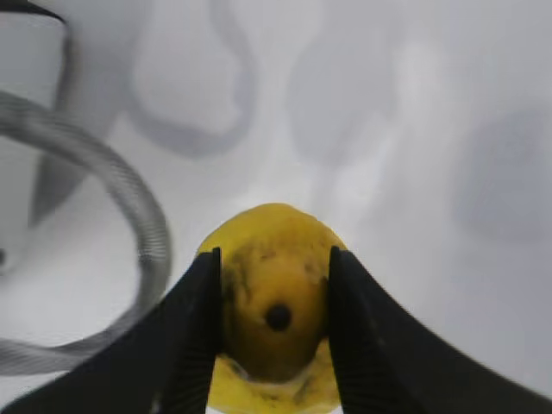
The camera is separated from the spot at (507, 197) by 26 centimeters.
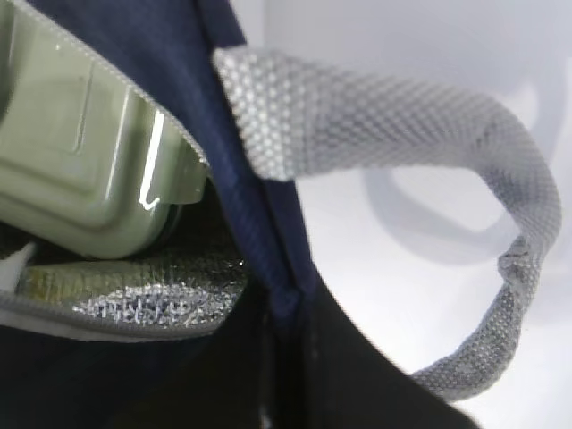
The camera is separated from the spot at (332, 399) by 6 centimeters.
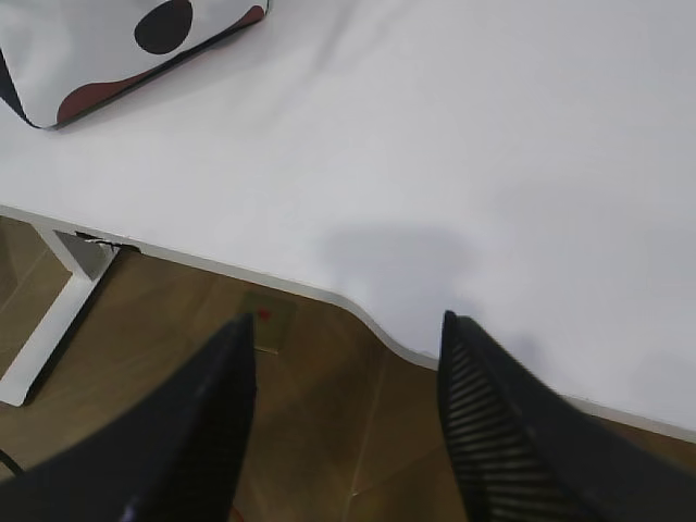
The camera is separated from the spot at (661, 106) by 45 centimeters.
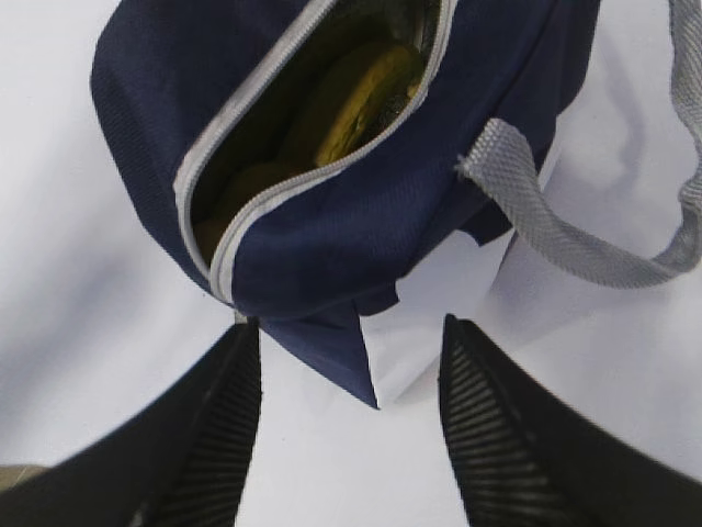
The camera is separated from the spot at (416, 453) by 31 centimeters.
